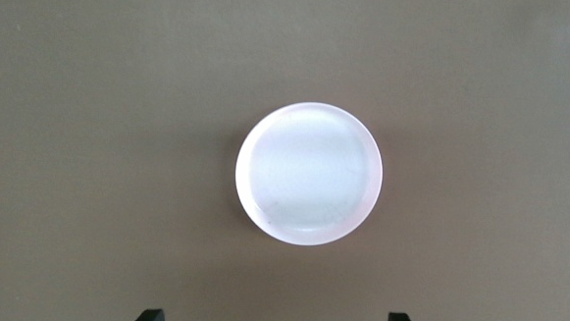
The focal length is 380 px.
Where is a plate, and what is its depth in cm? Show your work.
Pixel: (309, 166)
Opposite edges: (235, 173), (382, 173)
Apparent span = 382 − 235 = 147 px
Actual span ≈ 18.5 cm
Depth = focal length × actual span ÷ apparent span = 380 × 18.5 ÷ 147 = 47.8 cm
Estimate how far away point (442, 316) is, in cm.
57.0
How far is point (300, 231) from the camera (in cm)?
51.0
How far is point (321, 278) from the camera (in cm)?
53.7
